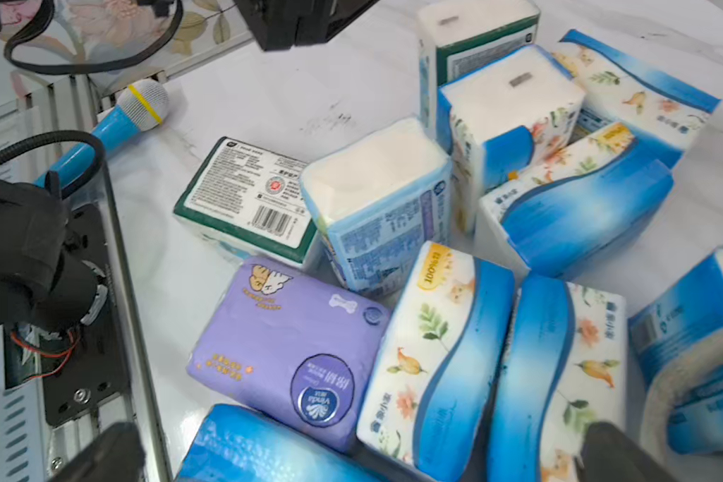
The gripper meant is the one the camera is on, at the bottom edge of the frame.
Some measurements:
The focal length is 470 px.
### Is the gripper going to be short of the lilac pack seen at (290, 351) even after moving 0.43 m in the direction it points? (yes/no)
no

### Is the gripper going to be short of the green-white barcode pack seen at (245, 195) even after moving 0.4 m in the direction it points? (yes/no)
no

### My fingers vs the lilac pack seen at (290, 351): how far apart, left to right? [m]
left 0.052 m

